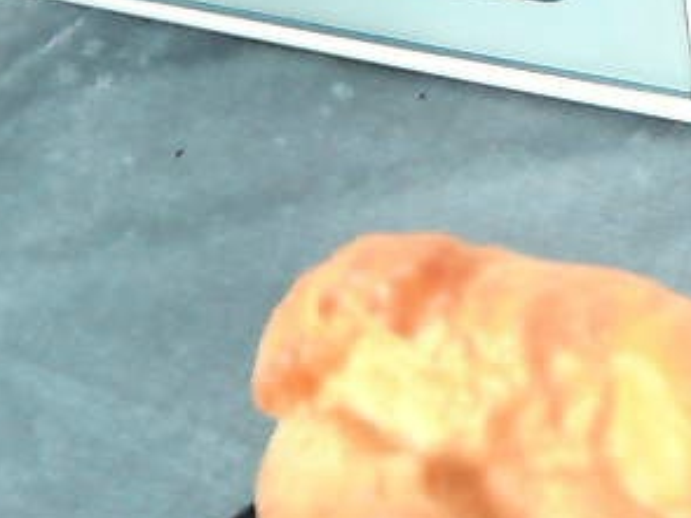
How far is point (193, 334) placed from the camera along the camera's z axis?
15.04 inches

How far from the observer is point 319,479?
96 mm

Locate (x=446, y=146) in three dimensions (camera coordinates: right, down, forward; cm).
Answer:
(3.6, -4.1, 38.2)

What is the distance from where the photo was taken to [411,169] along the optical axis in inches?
15.07

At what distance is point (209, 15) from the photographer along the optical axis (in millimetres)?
418

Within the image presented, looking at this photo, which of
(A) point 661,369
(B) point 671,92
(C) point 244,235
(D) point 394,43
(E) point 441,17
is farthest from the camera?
(C) point 244,235

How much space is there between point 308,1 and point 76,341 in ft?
0.488

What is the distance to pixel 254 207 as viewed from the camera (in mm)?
400

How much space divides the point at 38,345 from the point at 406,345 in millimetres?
328

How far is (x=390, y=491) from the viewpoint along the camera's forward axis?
0.091 meters

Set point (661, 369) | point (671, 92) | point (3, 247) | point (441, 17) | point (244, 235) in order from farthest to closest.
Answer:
point (3, 247), point (244, 235), point (441, 17), point (671, 92), point (661, 369)

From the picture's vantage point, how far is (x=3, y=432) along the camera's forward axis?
390mm

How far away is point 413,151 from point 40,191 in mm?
157

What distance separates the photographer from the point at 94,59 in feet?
1.547

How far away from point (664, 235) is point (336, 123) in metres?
0.136

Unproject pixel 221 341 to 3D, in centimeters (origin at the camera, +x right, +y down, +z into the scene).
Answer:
(-4.3, 2.9, 37.6)

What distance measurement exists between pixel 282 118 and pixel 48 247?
0.339 ft

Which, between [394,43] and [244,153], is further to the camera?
[244,153]

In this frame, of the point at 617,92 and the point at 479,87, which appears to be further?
the point at 479,87

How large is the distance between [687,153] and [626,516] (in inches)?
10.84

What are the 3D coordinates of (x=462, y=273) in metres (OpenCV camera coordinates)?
(0.012, 0.001, 0.106)

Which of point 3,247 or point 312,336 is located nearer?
point 312,336

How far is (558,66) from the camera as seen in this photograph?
0.335 meters
